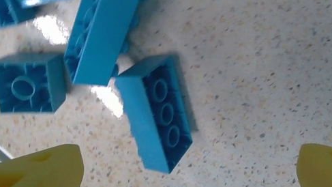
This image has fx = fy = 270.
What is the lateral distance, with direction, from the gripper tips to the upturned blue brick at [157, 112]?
left: 18 mm

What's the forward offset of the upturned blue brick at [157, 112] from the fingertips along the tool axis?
about 56 mm

